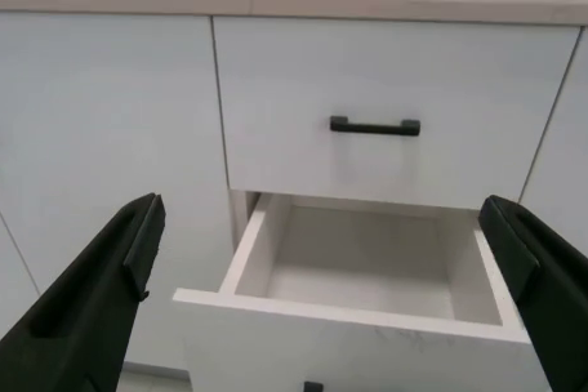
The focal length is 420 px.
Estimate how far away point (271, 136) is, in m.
0.520
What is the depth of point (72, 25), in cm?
47.4
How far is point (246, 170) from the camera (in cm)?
55.4
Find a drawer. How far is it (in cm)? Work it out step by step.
Location: (464, 78)
Edges: (222, 107), (546, 118)
Apparent size = √((546 - 222)² + (118 - 107)²) = 324 px
Real size ≈ 37.0 cm
Depth = focal length × real size / apparent size = 420 × 37.0 / 324 = 48.0 cm
